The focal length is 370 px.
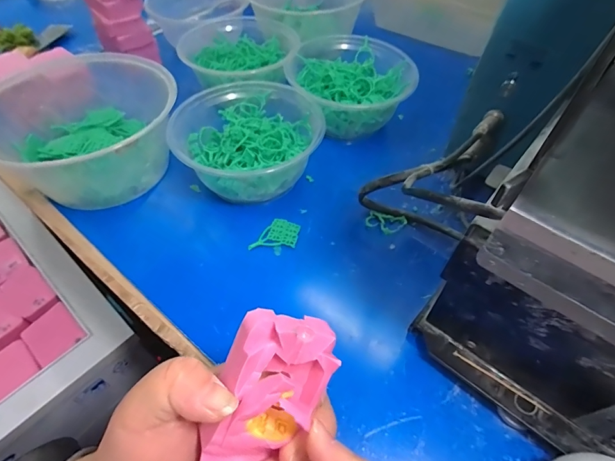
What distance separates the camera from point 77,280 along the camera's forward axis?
471 mm

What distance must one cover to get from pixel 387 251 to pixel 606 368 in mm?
167

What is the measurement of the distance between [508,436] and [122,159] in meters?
0.357

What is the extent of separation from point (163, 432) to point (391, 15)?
2.061ft

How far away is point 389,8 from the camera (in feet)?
1.909

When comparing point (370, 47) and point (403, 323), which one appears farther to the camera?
point (370, 47)

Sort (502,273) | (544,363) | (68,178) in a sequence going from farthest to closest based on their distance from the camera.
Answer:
(68,178), (544,363), (502,273)

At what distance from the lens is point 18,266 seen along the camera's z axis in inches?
19.60

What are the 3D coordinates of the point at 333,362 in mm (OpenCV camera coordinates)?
(12, 60, 169)

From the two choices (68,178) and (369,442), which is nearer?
(369,442)

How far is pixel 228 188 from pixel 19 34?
0.453m

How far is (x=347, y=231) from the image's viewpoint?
32.9 centimetres

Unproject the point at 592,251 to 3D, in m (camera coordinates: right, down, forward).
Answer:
(0.102, 0.008, 0.132)

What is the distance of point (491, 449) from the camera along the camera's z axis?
224 mm

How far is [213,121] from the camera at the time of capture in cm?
36.2

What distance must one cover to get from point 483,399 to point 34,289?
521mm

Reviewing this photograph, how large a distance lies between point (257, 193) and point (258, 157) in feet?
0.105

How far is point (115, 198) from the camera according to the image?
0.336 meters

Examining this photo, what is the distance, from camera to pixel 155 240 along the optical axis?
35.9cm

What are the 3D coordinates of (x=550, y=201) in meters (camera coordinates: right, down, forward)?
(0.095, -0.011, 0.145)

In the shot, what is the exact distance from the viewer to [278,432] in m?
0.165

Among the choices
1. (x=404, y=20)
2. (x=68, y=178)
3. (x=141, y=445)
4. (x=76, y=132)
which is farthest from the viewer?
(x=404, y=20)
